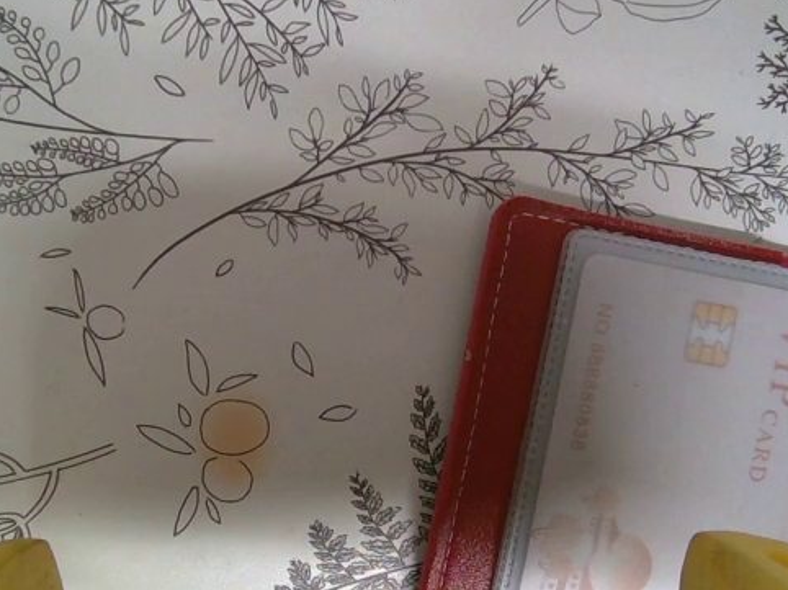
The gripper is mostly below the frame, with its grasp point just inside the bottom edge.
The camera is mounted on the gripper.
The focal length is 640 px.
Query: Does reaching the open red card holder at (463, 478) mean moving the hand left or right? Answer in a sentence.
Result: From the hand's current position, the open red card holder at (463, 478) is to the right.
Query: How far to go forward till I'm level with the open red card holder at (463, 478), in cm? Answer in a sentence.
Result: The forward distance from the fingertips along the tool axis to the open red card holder at (463, 478) is 2.7 centimeters.
